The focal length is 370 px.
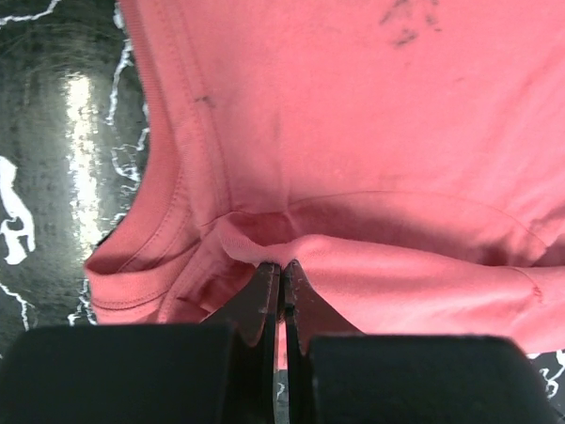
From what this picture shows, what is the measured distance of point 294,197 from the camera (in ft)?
0.639

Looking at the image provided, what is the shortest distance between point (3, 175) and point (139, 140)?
0.058 m

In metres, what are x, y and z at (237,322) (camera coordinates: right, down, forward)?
(-0.010, 0.024, 0.080)

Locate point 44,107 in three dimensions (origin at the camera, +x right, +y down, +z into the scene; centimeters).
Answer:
(-9.6, -4.2, 14.9)

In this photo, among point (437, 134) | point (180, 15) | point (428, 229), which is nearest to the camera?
point (180, 15)

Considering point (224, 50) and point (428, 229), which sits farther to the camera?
point (428, 229)

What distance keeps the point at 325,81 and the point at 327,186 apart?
0.054m

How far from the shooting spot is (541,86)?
20.2 cm

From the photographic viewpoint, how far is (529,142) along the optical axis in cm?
21.6

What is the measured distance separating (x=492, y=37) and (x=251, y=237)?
0.523 ft

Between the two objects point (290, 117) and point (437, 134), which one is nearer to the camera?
point (290, 117)

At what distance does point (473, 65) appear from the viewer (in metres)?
0.189

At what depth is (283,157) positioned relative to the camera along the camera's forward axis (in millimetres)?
183

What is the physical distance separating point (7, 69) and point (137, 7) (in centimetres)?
5.4

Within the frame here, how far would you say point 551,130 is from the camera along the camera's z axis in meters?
0.216

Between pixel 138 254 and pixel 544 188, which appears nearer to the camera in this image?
pixel 138 254

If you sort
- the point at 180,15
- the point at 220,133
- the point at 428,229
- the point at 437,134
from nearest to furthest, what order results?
the point at 180,15, the point at 220,133, the point at 437,134, the point at 428,229

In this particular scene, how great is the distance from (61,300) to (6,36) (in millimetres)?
120

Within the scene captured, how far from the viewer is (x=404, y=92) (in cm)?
18.5

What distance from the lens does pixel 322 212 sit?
201 millimetres

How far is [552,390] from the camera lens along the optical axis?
1.152 feet

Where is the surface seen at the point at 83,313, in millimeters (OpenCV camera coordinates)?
(-105, 53, 191)

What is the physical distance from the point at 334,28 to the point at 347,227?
102 millimetres
